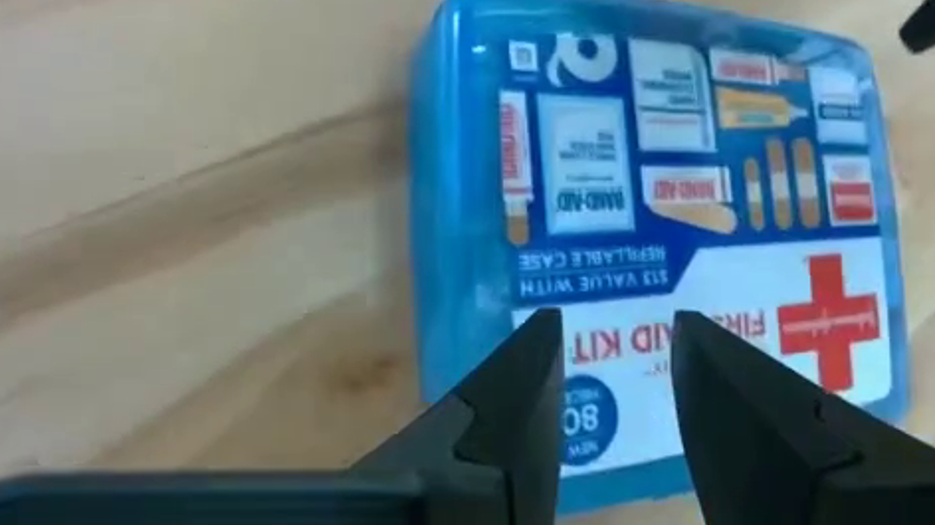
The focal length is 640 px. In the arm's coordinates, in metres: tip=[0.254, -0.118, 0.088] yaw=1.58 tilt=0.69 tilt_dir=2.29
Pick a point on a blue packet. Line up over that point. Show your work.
Blue packet: pixel (650, 177)
Going straight down, the gripper lands at: (490, 321)
Offset right in the image: about 0.044 m
Offset up in the image: about 0.037 m
Image right, in the arm's axes = (cos(yaw), sin(yaw)) = (cos(1.58), sin(1.58)) = (-0.009, 1.000)
Image up, in the arm's axes = (-sin(yaw), cos(yaw)) = (-1.000, -0.009)
Move = offset right * image right + offset up * image up = 0.044 * (-0.009, 1.000) + 0.037 * (-1.000, -0.009) = (-0.037, 0.044) m
New position = tip + move = (0.254, -0.118) + (-0.037, 0.044) = (0.217, -0.074) m
Length of the move = sqrt((-0.037)^2 + 0.044^2) = 0.057 m
Lined up already (within 0.02 m)? 0.057 >= 0.02, so no
